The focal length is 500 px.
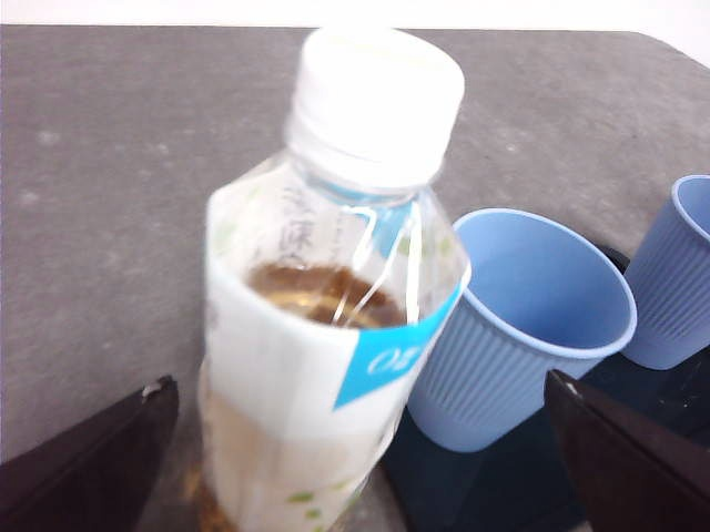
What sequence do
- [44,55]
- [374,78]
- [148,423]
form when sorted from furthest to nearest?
[44,55], [148,423], [374,78]

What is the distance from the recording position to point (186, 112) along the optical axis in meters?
0.452

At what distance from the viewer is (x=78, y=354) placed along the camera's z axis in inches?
10.58

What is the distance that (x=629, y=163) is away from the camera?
1.814ft

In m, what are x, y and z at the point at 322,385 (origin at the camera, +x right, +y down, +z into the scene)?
(-0.008, 0.024, 0.103)

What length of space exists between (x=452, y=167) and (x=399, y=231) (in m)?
0.395

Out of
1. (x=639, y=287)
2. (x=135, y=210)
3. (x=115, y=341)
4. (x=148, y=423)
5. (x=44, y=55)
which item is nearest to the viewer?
(x=148, y=423)

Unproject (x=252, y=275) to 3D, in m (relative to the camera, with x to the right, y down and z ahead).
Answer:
(-0.022, 0.002, 0.099)

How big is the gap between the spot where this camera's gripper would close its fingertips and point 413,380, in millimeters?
11

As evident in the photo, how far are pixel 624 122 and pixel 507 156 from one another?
22.1cm

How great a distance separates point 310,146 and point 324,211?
1.3cm

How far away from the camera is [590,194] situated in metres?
0.492

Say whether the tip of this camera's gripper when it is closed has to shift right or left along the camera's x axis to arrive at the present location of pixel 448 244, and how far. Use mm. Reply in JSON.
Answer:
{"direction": "right", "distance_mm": 18}

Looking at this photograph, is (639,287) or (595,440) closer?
(595,440)

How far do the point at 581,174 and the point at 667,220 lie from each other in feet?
0.785

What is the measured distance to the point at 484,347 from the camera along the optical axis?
0.200 metres

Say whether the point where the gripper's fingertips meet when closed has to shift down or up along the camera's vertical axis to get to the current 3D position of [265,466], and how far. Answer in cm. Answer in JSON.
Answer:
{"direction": "down", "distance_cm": 2.0}

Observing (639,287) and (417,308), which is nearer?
(417,308)

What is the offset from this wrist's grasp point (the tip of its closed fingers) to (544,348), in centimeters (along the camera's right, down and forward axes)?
(6.5, 0.1, 6.3)

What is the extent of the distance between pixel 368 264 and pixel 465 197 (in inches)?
14.35

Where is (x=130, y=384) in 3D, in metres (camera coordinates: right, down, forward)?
(-0.121, 0.061, 0.263)

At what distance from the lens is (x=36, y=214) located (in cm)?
33.1

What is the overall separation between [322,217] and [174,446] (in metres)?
0.197

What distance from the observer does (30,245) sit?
31.3 centimetres

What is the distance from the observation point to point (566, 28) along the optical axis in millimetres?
835

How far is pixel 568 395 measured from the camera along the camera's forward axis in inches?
4.22
